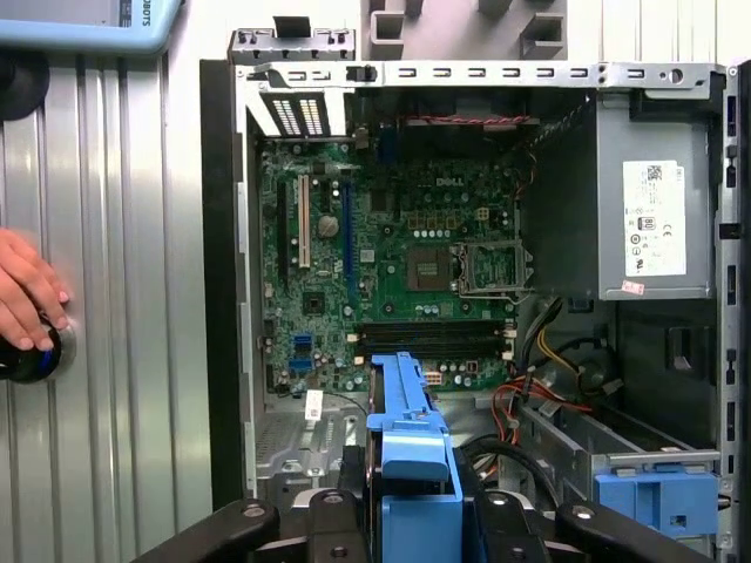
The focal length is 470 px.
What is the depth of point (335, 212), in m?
0.441
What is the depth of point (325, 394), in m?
0.448
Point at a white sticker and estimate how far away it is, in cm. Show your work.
Position in the image: (653, 182)
Edges: (653, 160), (655, 274)
Apparent size = sqrt((655 - 653)^2 + (274 - 160)^2) = 114 px
Actual size: about 7.7 cm
Depth = focal length * actual size / apparent size = 470 * 7.7 / 114 = 31.7 cm
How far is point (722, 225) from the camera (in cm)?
30.5
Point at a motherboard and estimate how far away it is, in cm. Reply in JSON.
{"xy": [390, 258], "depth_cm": 44.5}
